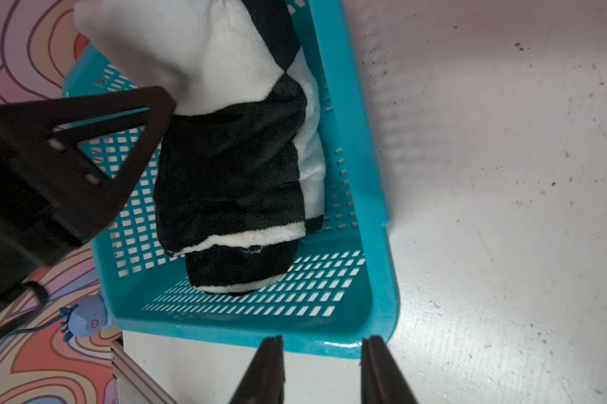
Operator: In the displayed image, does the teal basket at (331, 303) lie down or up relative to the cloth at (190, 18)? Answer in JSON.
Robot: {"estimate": "down"}
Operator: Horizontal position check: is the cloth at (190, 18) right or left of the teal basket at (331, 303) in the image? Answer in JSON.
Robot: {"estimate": "left"}
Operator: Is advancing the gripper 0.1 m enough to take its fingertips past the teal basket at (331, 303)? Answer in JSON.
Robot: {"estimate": true}
